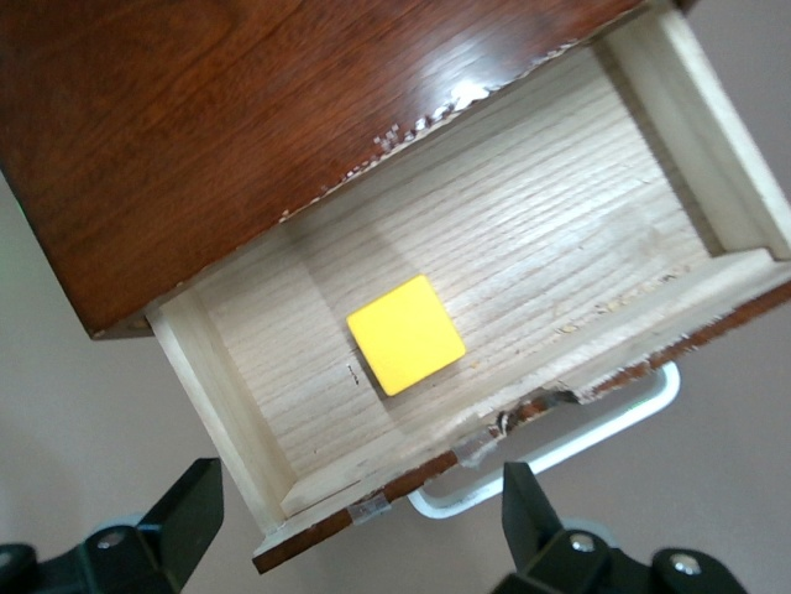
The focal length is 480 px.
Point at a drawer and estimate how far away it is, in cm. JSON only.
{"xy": [591, 213], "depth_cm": 29.4}
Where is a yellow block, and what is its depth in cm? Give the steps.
Position in the image: (404, 333)
Endpoints: (366, 358), (445, 313)
Apparent size = √((445 - 366)² + (358 - 313)²) = 91 px
Physical size ≈ 4.8 cm
Distance from the camera = focal length × physical size / apparent size = 480 × 4.8 / 91 = 25.3 cm
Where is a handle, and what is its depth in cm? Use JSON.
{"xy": [438, 507], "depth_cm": 27.2}
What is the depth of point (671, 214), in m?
0.290
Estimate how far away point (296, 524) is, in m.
0.253
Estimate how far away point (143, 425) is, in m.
0.442
